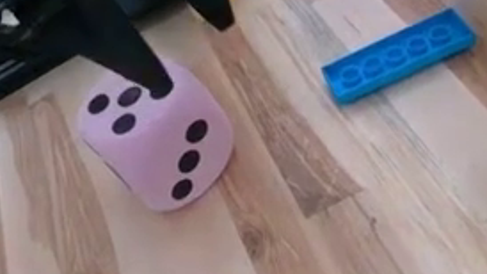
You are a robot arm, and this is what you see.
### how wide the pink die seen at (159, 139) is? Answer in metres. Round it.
Approximately 0.10 m

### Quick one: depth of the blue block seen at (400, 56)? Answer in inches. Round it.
Approximately 15 in

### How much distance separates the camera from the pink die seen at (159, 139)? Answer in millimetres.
Approximately 365 mm

